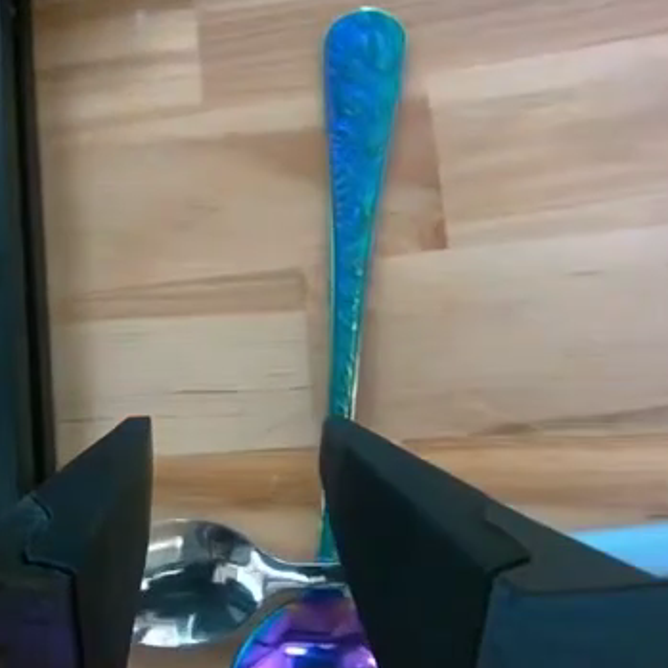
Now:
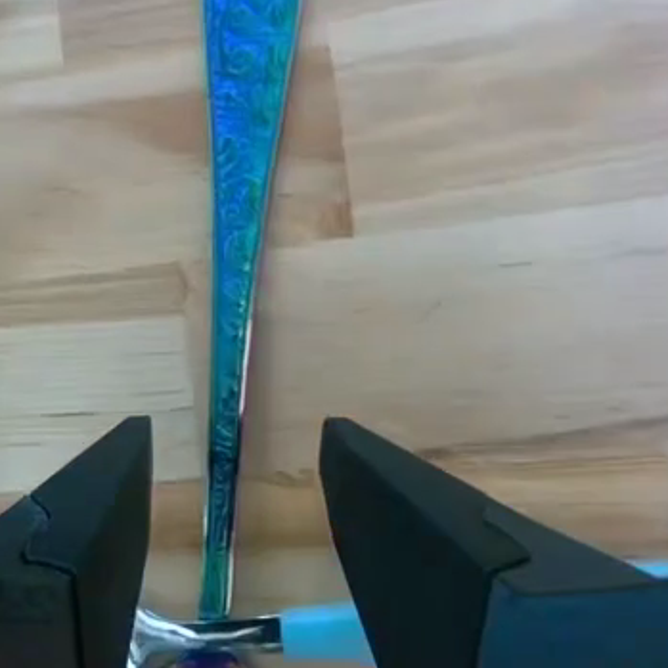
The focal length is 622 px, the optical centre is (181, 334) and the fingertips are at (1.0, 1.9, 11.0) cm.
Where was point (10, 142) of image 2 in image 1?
[156, 167]
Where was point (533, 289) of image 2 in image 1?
[601, 293]
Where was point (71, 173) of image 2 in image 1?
[209, 192]
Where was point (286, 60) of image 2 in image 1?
[392, 105]
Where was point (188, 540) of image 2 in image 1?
[307, 496]
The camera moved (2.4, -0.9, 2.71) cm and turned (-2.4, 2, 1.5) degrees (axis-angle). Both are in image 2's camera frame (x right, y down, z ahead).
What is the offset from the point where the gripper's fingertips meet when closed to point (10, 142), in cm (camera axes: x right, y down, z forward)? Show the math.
Same point in image 1: (156, 167)
Lens distortion: small
With the camera's turn undone = (156, 167) rotated by (2.4, -2, -1.5) degrees = (129, 139)
Disparity in x = 129 − 10 = 119 px
Pixels from centre = 129 − 181 = -52 px
Depth = (focal length × move right − pixels from centre × move ahead) ÷ disparity = (622 × 2.4 − (-52) × 2.71) ÷ 119 = (1492.8 − (-140.92)) ÷ 119 = 1633.72 ÷ 119 = 13.7 cm
Right of the camera = (x − centre x) × depth ÷ focal length = (10 − 181) × 13.7 ÷ 622 = -3.8 cm
Down from the camera = (y − centre y) × depth ÷ focal length = (142 − 334) × 13.7 ÷ 622 = -4.2 cm
From the fingertips = (right, down, depth) − fingertips = (-3.8, -4.2, 13.7) − (1.0, 1.9, 11.0) = (-4.8, -6.1, 2.7) cm
If I closed now, would that point be between the fingertips? no
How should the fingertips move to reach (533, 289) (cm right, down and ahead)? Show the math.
Same point in image 1: (601, 293)
Lens distortion: small, but the parallax is too slight for a reliable depth
Depth ≈ 11.3 cm
Right of the camera = (x − centre x) × depth ÷ focal length = (533 − 181) × 11.3 ÷ 622 = 6.4 cm
Down from the camera = (y − centre y) × depth ÷ focal length = (289 − 334) × 11.3 ÷ 622 = -0.8 cm
From the fingertips = (right, down, depth) − fingertips = (6.4, -0.8, 11.3) − (1.0, 1.9, 11.0) = (5.4, -2.7, 0.3) cm
If I closed now, would that point be between the fingertips? no
